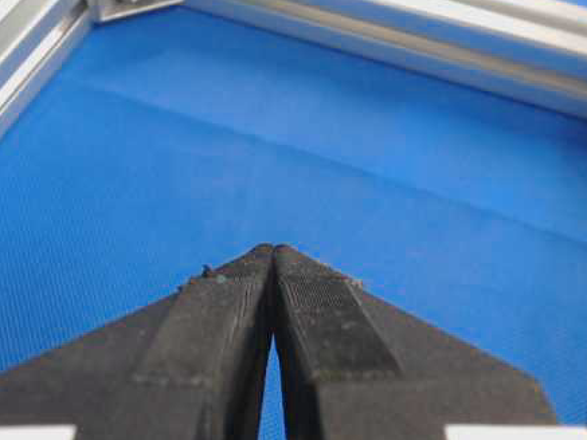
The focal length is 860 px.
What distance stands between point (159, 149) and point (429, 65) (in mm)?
109

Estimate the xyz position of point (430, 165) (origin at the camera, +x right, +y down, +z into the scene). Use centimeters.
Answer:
(4.8, -1.9, 30.4)

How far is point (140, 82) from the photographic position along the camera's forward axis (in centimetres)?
32.3

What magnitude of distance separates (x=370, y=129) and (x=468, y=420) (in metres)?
0.247

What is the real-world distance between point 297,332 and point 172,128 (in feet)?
0.715

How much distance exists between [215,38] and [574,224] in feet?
0.507

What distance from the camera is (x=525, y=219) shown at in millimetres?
291

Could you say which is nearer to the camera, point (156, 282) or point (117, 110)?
point (156, 282)

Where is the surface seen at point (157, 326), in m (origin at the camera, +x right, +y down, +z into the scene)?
(-0.016, 0.012, 0.099)

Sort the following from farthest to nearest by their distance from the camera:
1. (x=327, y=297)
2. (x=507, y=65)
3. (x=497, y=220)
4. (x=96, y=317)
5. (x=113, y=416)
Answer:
(x=507, y=65), (x=497, y=220), (x=96, y=317), (x=327, y=297), (x=113, y=416)

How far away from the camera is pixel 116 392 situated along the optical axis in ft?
0.252

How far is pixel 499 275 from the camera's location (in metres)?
0.275

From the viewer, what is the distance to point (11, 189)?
284 mm

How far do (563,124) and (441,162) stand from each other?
0.176ft

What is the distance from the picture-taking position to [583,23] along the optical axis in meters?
0.308

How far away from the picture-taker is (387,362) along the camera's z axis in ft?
0.281

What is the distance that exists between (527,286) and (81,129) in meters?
0.162

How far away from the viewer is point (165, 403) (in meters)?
0.075

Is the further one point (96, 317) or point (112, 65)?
point (112, 65)

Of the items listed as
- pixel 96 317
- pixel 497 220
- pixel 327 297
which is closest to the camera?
pixel 327 297

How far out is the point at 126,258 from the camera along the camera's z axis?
269 millimetres

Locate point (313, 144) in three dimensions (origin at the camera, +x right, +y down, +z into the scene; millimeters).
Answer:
(7, -27, 308)

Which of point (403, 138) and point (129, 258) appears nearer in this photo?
point (129, 258)
